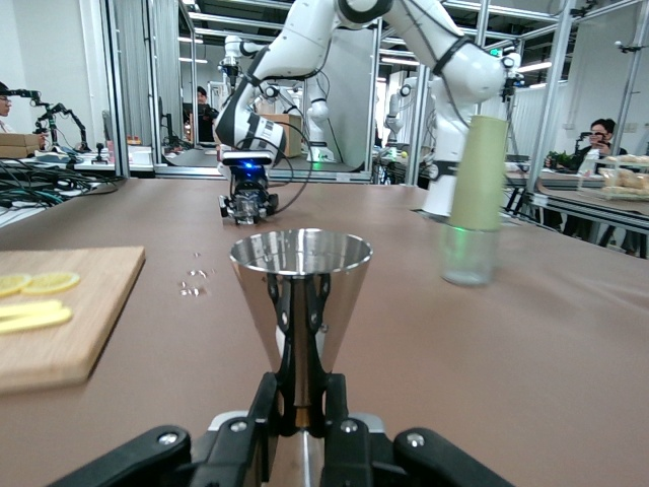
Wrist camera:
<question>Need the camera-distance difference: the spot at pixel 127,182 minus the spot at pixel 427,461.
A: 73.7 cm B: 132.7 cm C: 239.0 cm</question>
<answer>B</answer>
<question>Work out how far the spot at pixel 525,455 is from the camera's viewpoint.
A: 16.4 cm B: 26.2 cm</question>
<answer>B</answer>
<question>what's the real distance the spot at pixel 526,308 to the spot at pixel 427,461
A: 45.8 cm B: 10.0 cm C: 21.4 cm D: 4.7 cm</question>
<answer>A</answer>
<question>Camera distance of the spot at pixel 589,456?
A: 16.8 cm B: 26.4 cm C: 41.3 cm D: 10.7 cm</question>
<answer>B</answer>
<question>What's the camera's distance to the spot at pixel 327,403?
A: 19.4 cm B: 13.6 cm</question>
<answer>B</answer>
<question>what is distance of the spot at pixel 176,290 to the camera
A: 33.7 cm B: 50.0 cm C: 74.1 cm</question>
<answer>B</answer>
